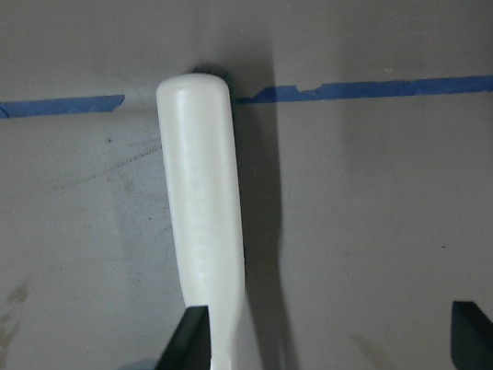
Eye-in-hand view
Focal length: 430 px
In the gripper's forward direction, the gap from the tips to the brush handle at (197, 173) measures 0.084m.
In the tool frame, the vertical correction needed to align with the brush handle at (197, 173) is 0.042m up.
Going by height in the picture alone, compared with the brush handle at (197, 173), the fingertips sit lower.
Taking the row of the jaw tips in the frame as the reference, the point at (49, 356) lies below it.
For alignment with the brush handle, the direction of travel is left.
